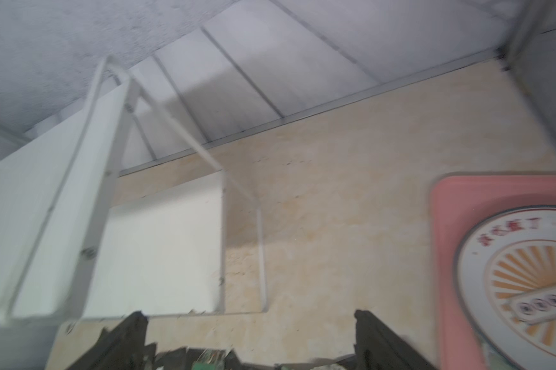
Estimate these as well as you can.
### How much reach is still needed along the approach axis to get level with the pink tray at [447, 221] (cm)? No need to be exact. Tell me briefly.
21 cm more.

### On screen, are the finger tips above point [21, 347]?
Yes.

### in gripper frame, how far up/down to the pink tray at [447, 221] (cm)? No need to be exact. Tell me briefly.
Shift 9 cm down.

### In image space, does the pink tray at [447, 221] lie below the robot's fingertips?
No.

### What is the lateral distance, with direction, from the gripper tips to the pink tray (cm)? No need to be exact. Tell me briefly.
Around 29 cm right.

